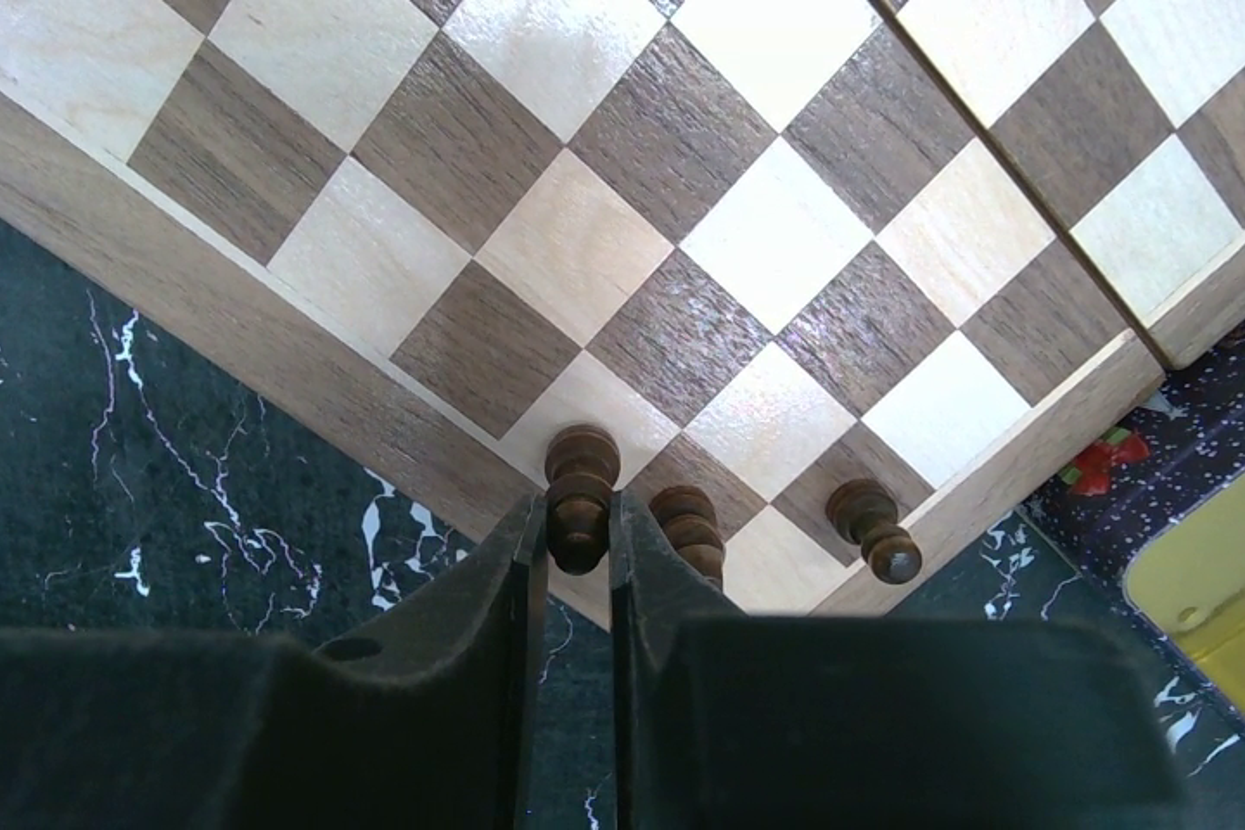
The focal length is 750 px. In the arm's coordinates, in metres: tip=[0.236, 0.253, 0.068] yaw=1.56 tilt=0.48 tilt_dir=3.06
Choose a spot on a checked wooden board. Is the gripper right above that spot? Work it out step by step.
Checked wooden board: pixel (505, 220)
Going straight down, the gripper lands at: (577, 501)
Error right in the picture ≈ -0.014 m
Error up in the picture ≈ 0.053 m
Picture right, in the arm's axes = (cos(yaw), sin(yaw)) = (cos(1.56), sin(1.56)) = (0.011, 1.000)
Picture up, in the arm's axes = (-sin(yaw), cos(yaw)) = (-1.000, 0.011)
Move = error right × picture right + error up × picture up = -0.014 × (0.011, 1.000) + 0.053 × (-1.000, 0.011) = (-0.053, -0.013) m
Goal = tip + move = (0.236, 0.253) + (-0.053, -0.013) = (0.183, 0.240) m
Length of the move = √((-0.053)² + (-0.013)²) = 0.055 m
Lined up (within 0.02 m)? 0.055 ≥ 0.02, so no
